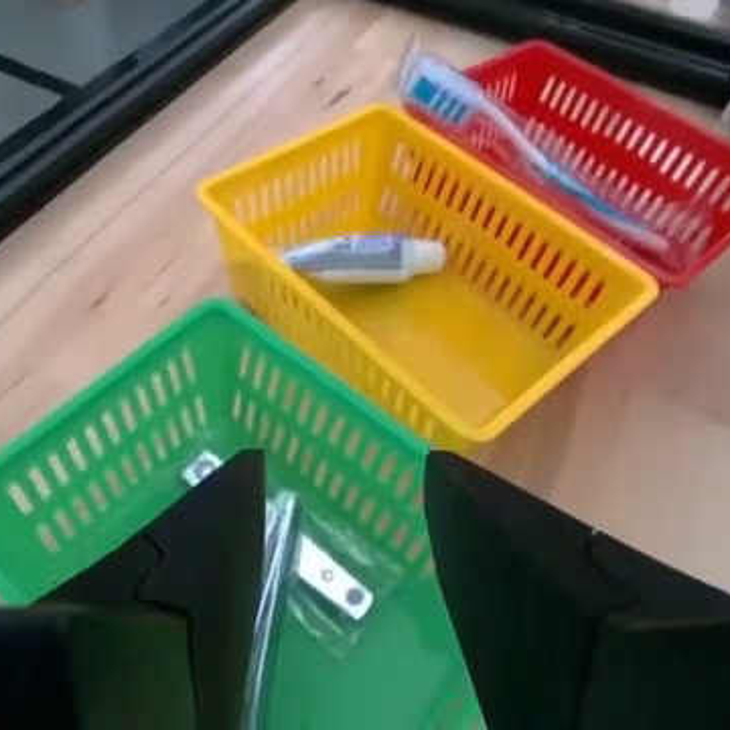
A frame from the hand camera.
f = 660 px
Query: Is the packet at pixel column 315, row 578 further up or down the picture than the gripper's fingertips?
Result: down
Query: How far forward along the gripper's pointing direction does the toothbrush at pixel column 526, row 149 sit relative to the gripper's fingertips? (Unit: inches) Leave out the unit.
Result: 8.7
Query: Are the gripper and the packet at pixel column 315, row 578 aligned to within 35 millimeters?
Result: no
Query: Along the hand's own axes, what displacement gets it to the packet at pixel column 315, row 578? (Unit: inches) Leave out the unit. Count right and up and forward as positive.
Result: -0.1, -3.4, +3.4
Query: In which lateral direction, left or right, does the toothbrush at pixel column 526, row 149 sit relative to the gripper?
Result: right
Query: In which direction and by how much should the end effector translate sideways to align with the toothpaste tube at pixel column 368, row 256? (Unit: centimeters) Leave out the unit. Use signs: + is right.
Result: +2.4
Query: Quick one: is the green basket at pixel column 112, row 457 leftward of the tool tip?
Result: yes
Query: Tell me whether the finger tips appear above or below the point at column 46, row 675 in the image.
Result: above
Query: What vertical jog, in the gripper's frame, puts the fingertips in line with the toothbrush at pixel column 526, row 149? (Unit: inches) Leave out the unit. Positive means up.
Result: +1.9
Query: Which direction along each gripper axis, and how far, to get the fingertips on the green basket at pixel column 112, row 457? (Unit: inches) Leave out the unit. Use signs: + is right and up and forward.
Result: -2.8, -1.9, +4.0
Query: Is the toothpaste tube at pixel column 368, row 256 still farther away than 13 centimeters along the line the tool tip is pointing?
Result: yes
